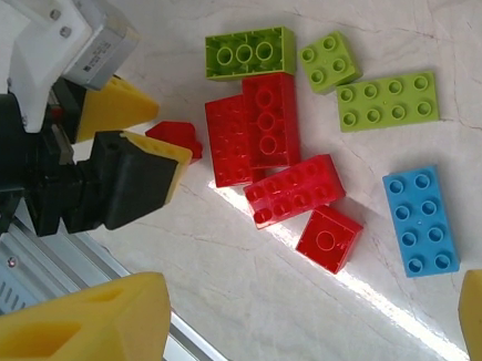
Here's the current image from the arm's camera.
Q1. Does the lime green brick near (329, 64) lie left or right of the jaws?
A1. Right.

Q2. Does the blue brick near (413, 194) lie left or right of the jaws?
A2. Right.

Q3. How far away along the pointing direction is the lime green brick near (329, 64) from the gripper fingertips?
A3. 20.7 cm.

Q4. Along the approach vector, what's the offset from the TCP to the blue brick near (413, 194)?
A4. 15.2 cm.

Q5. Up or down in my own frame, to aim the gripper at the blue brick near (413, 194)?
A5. Down.

